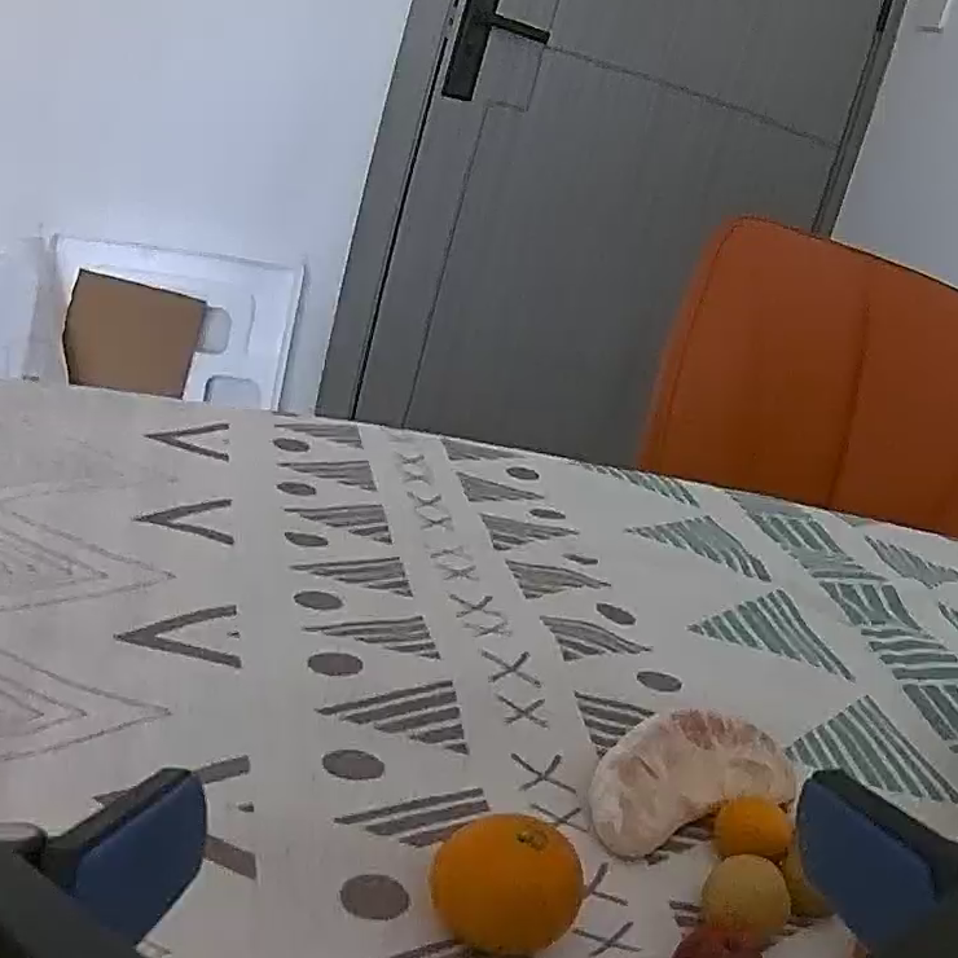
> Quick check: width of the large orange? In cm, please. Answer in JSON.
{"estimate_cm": 3.9}
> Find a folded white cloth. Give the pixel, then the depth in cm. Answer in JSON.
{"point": null, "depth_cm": null}
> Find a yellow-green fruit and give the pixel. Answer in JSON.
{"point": [745, 891]}
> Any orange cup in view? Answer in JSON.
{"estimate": false}
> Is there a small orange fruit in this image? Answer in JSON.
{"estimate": true}
